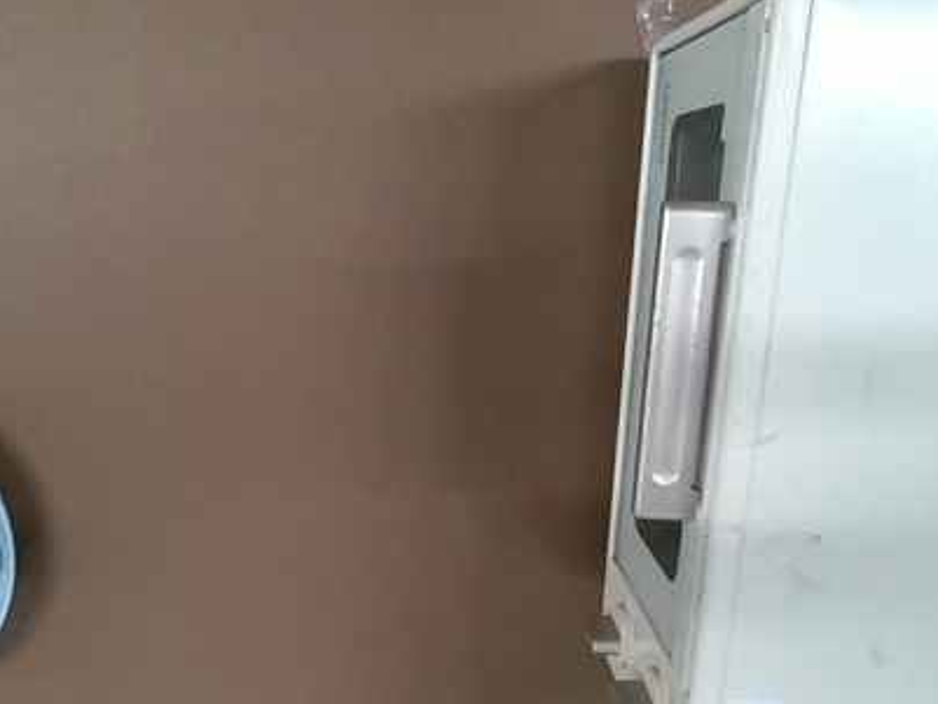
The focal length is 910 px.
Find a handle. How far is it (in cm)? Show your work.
Pixel: (695, 228)
Edge pixels: (660, 520), (699, 202)
Size in pixels = sqrt((699 - 660)**2 + (520 - 202)**2) = 320 px
True size ~ 13.3 cm
Distance from the camera = focal length * true size / size in pixels = 910 * 13.3 / 320 = 37.8 cm
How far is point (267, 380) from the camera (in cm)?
56.8
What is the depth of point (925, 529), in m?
0.371
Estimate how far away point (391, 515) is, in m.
0.593
